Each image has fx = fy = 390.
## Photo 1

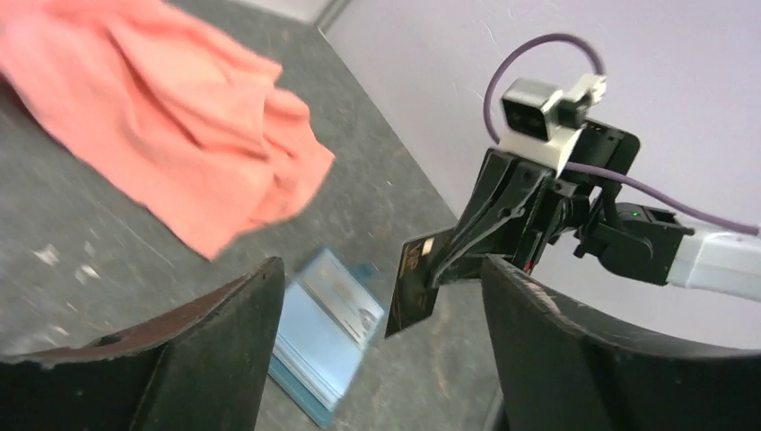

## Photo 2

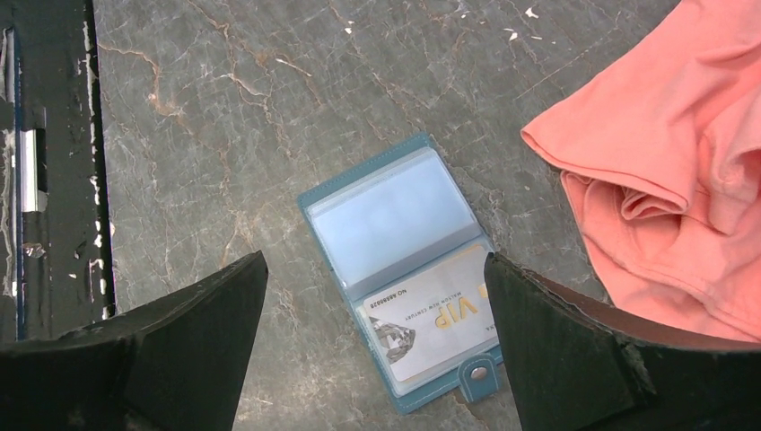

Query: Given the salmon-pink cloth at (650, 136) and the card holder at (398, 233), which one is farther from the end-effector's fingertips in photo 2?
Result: salmon-pink cloth
